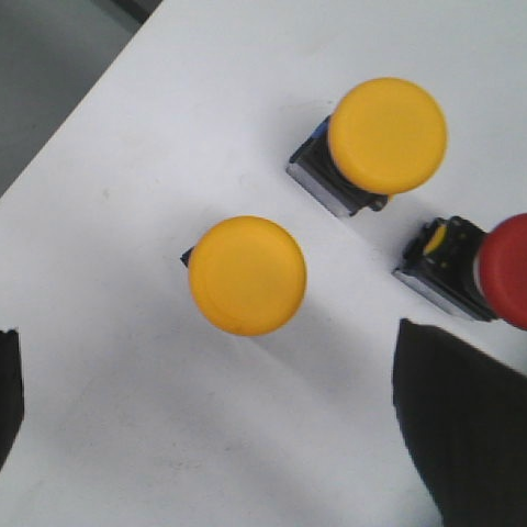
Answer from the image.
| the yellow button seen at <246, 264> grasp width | 37 mm |
